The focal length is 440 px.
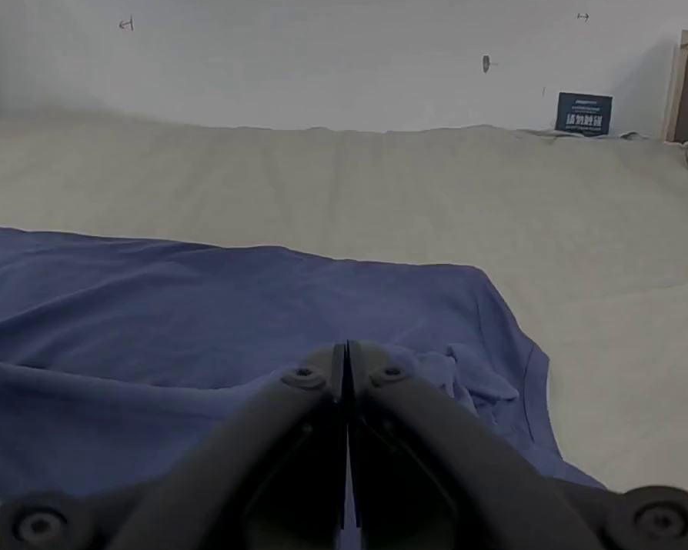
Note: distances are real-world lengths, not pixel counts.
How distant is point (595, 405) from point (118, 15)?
1.30 metres

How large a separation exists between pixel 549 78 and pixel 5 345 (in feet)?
4.06

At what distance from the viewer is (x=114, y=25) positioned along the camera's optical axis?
0.96m

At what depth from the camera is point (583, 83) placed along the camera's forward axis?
100.1 centimetres

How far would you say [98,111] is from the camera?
108.8cm

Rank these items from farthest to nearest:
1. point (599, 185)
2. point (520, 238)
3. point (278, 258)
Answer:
point (599, 185), point (520, 238), point (278, 258)

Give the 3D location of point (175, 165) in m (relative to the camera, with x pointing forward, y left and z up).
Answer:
(0.731, 0.305, 0.185)

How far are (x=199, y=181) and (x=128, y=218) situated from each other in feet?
0.52

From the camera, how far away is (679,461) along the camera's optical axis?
0.827 feet

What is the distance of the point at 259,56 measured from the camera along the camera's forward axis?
999 millimetres

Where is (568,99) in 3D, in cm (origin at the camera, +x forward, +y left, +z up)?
(102.8, -62.3, 45.1)

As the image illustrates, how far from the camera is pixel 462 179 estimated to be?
28.15 inches

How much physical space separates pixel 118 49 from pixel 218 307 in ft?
3.30

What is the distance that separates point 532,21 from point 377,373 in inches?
45.59

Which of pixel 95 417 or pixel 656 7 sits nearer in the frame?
pixel 95 417

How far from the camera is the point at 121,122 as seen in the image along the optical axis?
992 mm

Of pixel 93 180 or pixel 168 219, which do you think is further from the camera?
pixel 93 180

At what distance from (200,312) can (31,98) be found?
3.996ft

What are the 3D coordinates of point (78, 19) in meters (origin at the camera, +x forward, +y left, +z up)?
(0.949, 0.779, 0.672)

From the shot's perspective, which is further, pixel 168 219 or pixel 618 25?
pixel 618 25

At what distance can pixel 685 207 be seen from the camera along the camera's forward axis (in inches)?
23.19

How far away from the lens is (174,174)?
0.69 metres

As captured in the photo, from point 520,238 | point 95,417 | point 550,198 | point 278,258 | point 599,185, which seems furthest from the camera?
point 599,185
